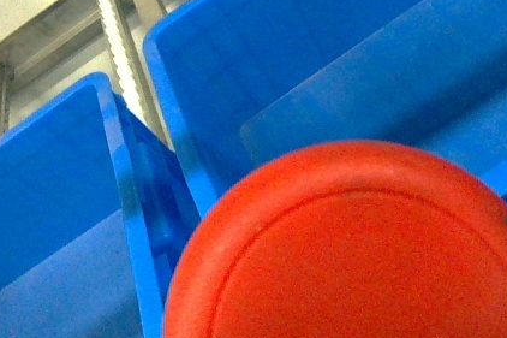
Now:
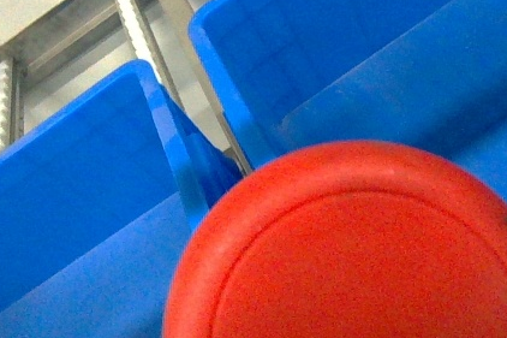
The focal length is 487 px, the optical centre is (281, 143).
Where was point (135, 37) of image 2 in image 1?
[114, 44]
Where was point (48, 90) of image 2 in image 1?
[36, 93]
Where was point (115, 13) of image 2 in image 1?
[98, 20]
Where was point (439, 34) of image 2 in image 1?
[388, 46]
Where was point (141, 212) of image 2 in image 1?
[107, 213]
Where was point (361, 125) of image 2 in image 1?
[311, 133]
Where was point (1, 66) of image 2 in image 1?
out of view
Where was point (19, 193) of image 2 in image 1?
out of view
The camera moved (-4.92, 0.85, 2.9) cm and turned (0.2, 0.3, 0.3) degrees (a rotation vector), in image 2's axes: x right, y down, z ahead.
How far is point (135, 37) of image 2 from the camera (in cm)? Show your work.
In image 1: (114, 44)
Lens distortion: small
Corrected for the turn = (114, 44) rotated by (-0.2, -0.3, -0.3) degrees = (111, 46)
Disparity in x = 111 - 135 = -24 px
Pixels from centre = 111 - 281 = -170 px
Depth = (focal length * move right - pixels from centre * move ahead) / disparity = (487 * (-4.92) - (-170) * 2.9) / (-24) = (-2396.04 - (-493)) / (-24) = -1903.04 / (-24) = 79.3 cm
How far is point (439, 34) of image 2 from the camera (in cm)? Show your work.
In image 1: (388, 46)
Lens distortion: small
Corrected for the turn = (388, 46) rotated by (-0.2, -0.3, -0.3) degrees = (385, 47)
Disparity in x = 385 - 439 = -54 px
Pixels from centre = 385 - 281 = 104 px
Depth = (focal length * move right - pixels from centre * move ahead) / disparity = (487 * (-4.92) - 104 * 2.9) / (-54) = (-2396.04 - 301.6) / (-54) = -2697.64 / (-54) = 50.0 cm
